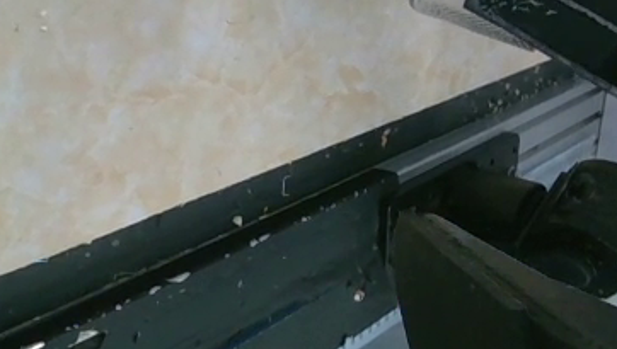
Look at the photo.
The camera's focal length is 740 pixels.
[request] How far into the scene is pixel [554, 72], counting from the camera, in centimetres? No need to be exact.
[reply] 75 centimetres
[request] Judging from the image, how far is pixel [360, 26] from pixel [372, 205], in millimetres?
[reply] 131 millimetres
